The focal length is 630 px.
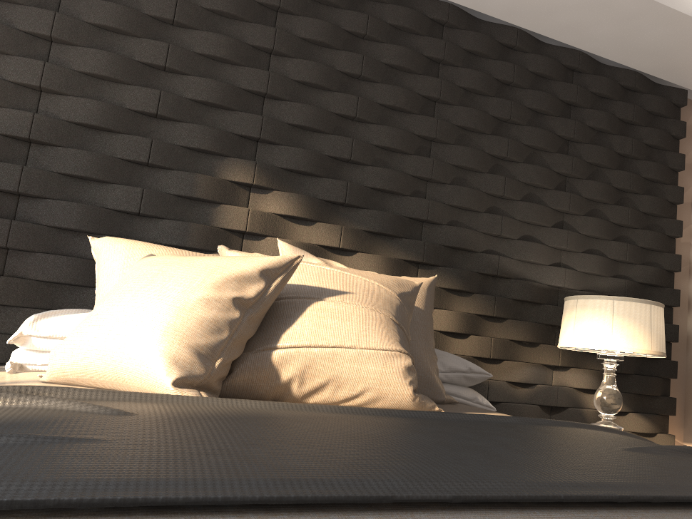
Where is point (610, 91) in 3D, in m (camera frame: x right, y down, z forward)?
(1.45, -0.93, 3.30)

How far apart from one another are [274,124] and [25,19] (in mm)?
955

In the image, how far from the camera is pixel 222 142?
2.63 meters

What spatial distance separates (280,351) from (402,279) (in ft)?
1.80

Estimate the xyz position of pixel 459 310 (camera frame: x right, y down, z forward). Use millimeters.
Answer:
(536, 241, 2922)

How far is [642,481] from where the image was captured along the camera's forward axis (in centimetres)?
86

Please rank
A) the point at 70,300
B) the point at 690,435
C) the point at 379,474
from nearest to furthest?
the point at 379,474
the point at 70,300
the point at 690,435

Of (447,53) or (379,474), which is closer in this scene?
(379,474)

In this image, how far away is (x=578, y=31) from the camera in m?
3.10

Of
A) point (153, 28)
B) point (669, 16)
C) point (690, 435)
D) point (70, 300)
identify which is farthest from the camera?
point (690, 435)

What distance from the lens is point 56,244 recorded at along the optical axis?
7.96 feet

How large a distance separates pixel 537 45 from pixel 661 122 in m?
0.92

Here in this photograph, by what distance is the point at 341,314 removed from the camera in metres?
1.66

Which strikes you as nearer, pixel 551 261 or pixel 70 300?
pixel 70 300

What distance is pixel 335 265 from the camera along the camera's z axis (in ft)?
7.10

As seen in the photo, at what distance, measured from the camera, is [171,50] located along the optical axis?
259 cm

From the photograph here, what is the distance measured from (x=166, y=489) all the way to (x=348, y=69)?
245cm

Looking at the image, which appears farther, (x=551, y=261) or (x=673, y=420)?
(x=673, y=420)

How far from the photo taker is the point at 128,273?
1661mm

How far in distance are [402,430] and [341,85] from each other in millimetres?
2052

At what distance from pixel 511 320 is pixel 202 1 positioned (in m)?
1.97

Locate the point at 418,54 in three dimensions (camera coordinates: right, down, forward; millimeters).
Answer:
(345, -974, 2958)

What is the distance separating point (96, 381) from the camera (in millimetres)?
1496
